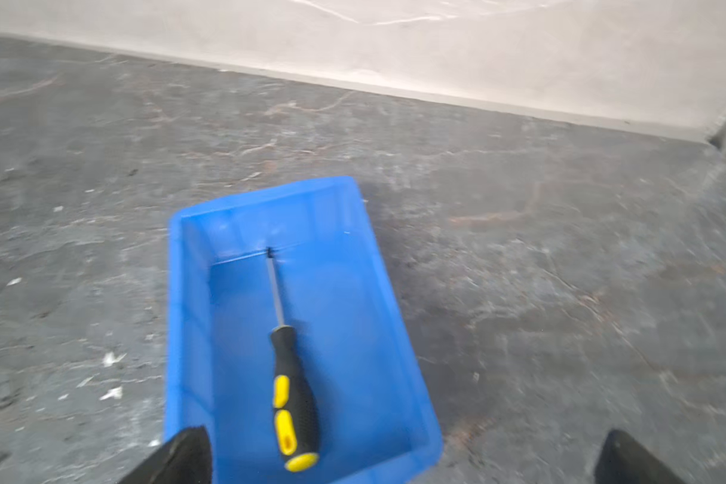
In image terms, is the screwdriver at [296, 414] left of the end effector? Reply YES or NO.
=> YES.
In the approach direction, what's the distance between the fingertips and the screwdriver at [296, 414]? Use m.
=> Still 0.102 meters.
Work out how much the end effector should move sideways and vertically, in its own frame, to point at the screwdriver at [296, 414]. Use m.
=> It's 0.064 meters left and 0.118 meters down in the gripper's frame.
